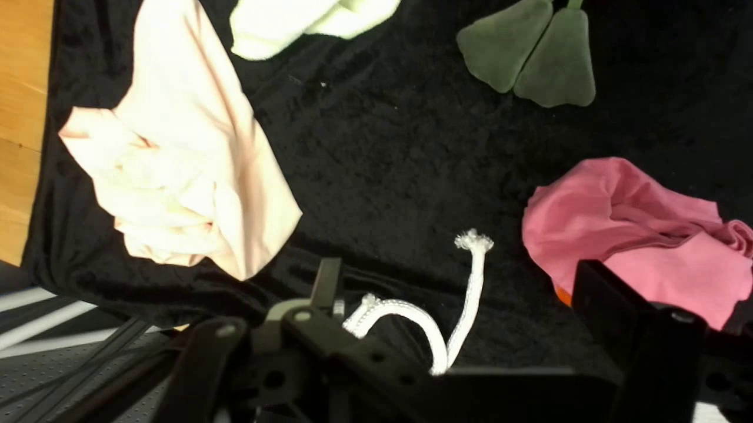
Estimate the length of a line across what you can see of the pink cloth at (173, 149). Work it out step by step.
Physical size ~ 17.5 cm
Opposite edges: (94, 189), (252, 111)
Size in pixels = sqrt((252 - 94)**2 + (189 - 111)**2) = 176 px
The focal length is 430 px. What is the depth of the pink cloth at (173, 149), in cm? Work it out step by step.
Depth = focal length * physical size / size in pixels = 430 * 17.5 / 176 = 42.8 cm
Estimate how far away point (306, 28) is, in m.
0.374
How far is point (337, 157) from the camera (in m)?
0.426
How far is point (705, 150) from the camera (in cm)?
36.4
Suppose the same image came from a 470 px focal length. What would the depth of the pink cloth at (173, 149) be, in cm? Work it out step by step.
Depth = focal length * physical size / size in pixels = 470 * 17.5 / 176 = 46.7 cm
